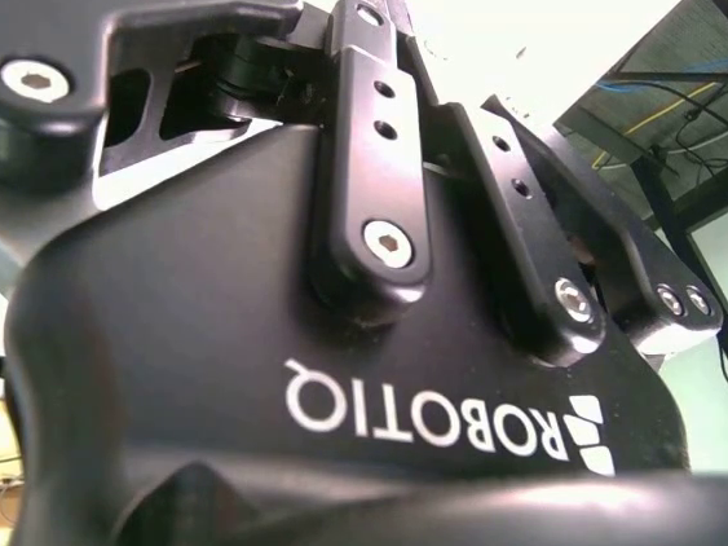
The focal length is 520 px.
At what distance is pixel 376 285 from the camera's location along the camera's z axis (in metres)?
0.070

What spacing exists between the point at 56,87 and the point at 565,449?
8.7 cm

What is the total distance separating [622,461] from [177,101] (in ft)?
0.377

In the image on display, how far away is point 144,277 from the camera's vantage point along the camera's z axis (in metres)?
0.062

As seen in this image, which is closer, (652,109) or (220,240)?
(220,240)

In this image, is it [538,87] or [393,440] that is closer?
[393,440]

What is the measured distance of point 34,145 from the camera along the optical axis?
64 mm

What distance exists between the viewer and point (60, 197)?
0.242ft

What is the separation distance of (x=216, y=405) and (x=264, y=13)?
82 millimetres

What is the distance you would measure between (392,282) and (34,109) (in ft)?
0.167

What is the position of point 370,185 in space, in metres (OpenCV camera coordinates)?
(0.001, -0.014, 0.082)

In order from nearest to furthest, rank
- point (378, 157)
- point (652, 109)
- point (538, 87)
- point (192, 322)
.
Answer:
point (192, 322) < point (378, 157) < point (538, 87) < point (652, 109)

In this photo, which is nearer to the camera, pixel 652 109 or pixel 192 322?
pixel 192 322

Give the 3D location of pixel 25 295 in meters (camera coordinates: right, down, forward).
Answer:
(-0.041, 0.003, 0.061)

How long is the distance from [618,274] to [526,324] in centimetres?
4.3

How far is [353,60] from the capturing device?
105 millimetres

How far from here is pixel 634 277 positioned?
111 mm

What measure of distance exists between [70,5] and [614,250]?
0.374 feet

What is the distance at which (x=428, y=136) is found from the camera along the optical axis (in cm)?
12.0

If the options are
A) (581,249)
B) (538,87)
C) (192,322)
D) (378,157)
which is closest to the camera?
(192,322)

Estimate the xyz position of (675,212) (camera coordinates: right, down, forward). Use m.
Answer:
(0.744, -0.144, 1.226)

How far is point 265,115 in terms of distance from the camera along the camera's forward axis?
0.415 feet

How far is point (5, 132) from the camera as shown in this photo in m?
0.062
